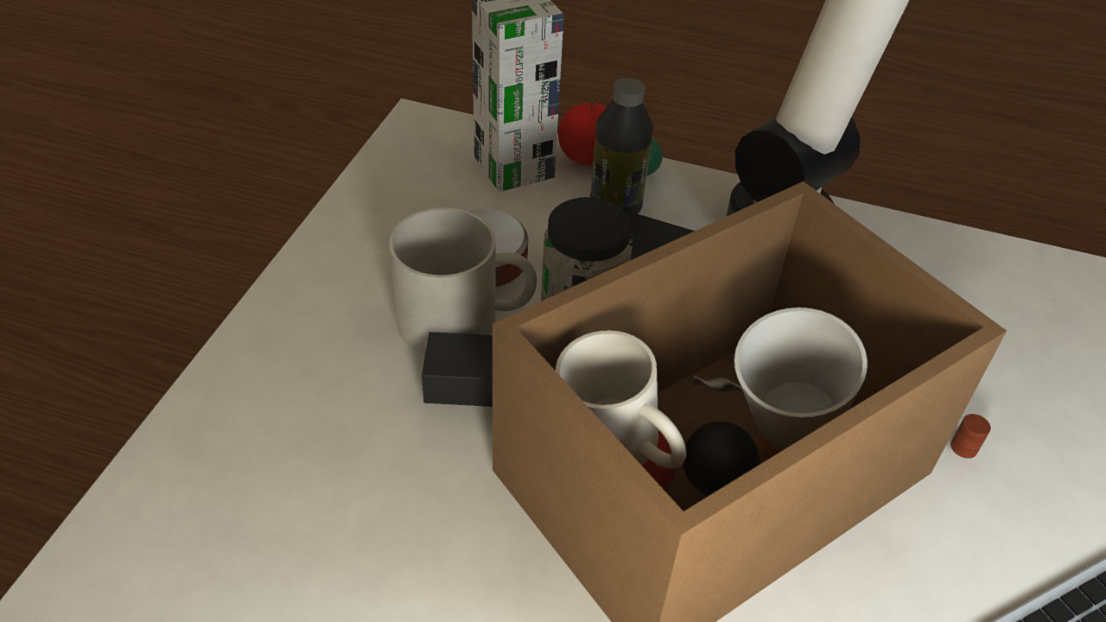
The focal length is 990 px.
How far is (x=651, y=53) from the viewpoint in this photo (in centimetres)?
253.7

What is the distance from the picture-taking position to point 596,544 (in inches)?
26.69

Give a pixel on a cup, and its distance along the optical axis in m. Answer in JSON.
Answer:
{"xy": [798, 372], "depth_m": 0.765}

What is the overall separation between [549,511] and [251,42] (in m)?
2.082

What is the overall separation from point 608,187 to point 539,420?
1.275 ft

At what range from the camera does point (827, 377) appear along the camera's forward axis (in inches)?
29.57

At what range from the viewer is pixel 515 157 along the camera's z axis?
3.379 feet

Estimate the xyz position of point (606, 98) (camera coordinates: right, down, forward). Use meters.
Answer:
(0.127, -0.509, 2.379)

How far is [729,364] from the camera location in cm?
88.9

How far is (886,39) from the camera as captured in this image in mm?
832

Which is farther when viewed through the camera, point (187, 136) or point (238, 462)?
point (187, 136)

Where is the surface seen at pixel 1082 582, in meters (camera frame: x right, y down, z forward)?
(0.392, 0.201, 0.734)

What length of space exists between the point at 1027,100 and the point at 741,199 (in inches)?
70.85

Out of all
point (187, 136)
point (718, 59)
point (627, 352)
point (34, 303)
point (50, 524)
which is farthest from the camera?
point (718, 59)

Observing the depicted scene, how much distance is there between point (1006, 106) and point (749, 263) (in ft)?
6.334

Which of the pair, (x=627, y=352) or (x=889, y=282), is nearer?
(x=627, y=352)

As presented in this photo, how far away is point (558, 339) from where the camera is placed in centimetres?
71.8

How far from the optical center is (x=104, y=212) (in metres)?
2.005
